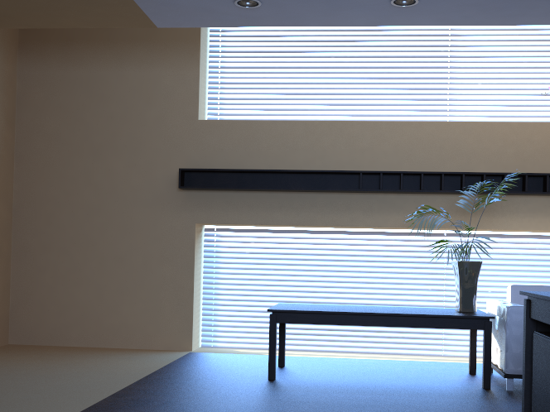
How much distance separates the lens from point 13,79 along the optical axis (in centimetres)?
834

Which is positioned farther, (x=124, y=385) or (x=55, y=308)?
(x=55, y=308)

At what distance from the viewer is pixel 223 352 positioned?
26.0ft

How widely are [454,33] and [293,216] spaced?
2.72 metres

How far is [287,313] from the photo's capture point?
6221 mm

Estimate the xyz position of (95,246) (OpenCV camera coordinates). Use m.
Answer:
(-1.99, 0.45, 8.17)

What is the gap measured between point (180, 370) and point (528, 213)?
3921 millimetres

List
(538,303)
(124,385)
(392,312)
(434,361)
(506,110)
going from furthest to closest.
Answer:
(506,110)
(434,361)
(392,312)
(124,385)
(538,303)

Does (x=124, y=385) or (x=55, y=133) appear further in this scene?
(x=55, y=133)

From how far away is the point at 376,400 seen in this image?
539 cm

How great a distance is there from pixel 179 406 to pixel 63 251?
3.73m

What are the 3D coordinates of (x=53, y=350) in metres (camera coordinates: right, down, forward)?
(-2.35, 1.54, 7.77)

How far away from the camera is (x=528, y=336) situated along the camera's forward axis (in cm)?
403

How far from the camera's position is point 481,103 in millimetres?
8150

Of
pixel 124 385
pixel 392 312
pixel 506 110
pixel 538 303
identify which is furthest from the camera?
pixel 506 110

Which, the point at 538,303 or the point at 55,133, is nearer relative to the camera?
the point at 538,303

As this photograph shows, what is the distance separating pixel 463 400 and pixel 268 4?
3.40 metres

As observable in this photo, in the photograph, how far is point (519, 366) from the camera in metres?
5.88

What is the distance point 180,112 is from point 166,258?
5.31 ft

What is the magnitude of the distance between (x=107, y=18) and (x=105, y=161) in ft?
7.38

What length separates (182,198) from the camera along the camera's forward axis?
26.6 feet

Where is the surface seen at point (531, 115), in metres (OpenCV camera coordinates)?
(2.81, -0.99, 8.08)

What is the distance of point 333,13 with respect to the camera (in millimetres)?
6009
